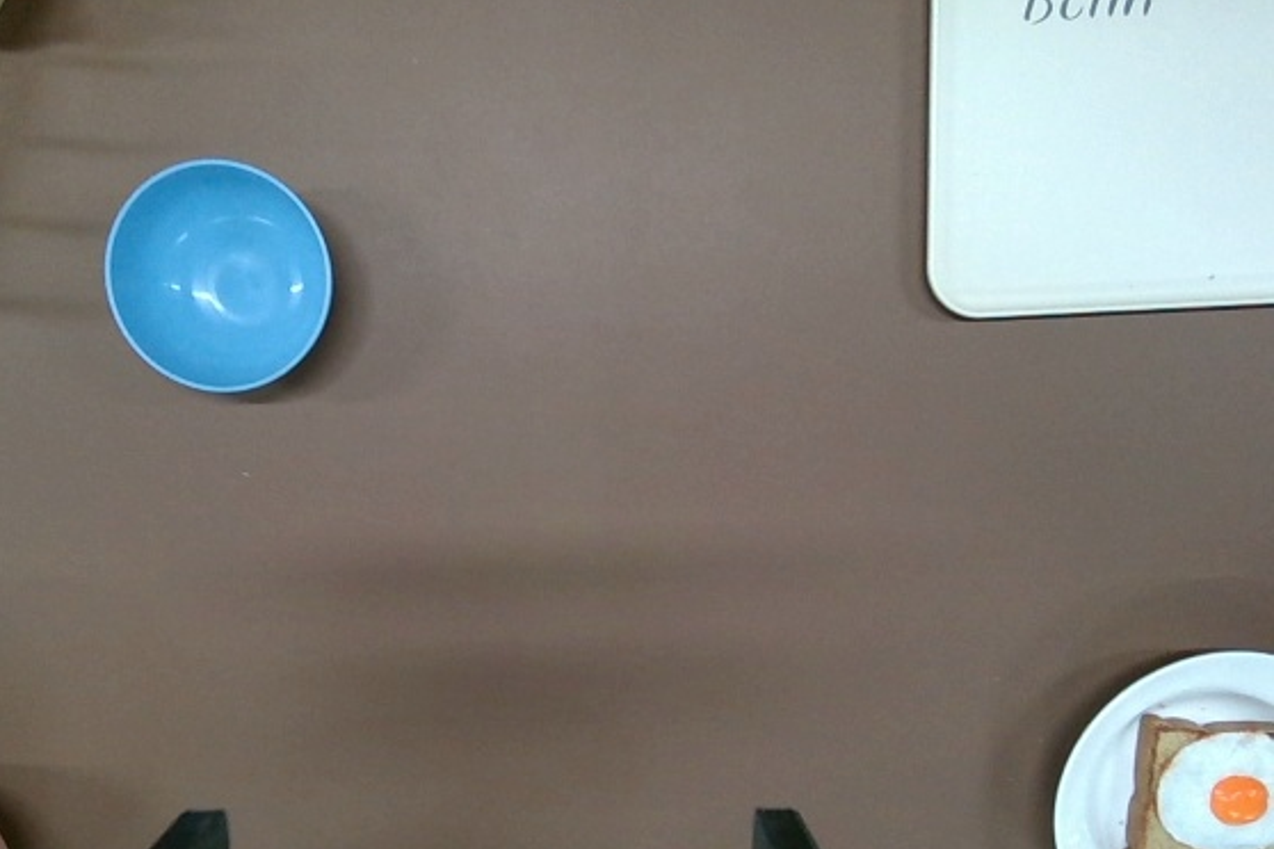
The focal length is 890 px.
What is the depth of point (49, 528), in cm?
59.6
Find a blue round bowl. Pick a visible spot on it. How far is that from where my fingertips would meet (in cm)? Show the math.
Where the fingertips would meet: pixel (495, 828), depth ≈ 16.4 cm
Blue round bowl: pixel (215, 249), depth ≈ 55.7 cm
Forward = object depth − fingertip depth = 55.7 − 16.4 = 39.3 cm
Right of the fingertips ≈ -20.2 cm
Down from the fingertips ≈ -21.7 cm
Total distance = √(forward² + right² + down²) = √(39.3² + (-20.2)² + (-21.7)²) = 49.2 cm
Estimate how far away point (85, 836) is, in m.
0.63
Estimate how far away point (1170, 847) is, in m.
0.58
